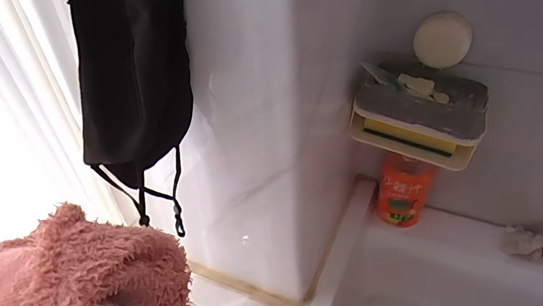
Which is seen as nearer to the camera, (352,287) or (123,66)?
(123,66)

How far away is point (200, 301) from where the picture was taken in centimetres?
44.5

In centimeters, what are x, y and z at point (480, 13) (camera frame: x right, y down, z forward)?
(20.1, -13.4, 36.9)

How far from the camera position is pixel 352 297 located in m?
0.572

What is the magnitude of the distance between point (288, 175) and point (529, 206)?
0.364 meters

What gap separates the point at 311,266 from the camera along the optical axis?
465 mm

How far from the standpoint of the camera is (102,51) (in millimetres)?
250

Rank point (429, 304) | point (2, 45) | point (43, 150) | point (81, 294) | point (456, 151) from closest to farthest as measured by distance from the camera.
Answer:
point (81, 294) < point (2, 45) < point (43, 150) < point (456, 151) < point (429, 304)

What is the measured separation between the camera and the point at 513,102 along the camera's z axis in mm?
416

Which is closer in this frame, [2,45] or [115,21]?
[115,21]

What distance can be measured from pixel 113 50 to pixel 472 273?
0.497 metres

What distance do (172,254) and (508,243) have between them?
0.446 metres

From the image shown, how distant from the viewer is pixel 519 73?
396 millimetres

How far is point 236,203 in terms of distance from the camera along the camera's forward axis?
37.1 cm

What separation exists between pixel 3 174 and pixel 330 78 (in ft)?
1.070

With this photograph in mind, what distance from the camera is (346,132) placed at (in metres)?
0.442

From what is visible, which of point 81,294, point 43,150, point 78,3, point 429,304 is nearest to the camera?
point 81,294

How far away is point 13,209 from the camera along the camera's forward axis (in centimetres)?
36.0

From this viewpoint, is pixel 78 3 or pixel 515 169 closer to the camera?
pixel 78 3

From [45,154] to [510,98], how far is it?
478 millimetres

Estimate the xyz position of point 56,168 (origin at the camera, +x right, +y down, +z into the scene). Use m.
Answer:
(-0.210, 0.015, 0.376)

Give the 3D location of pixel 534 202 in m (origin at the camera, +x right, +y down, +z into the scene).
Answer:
(0.331, 0.062, 0.485)

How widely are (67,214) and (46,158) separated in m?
0.219
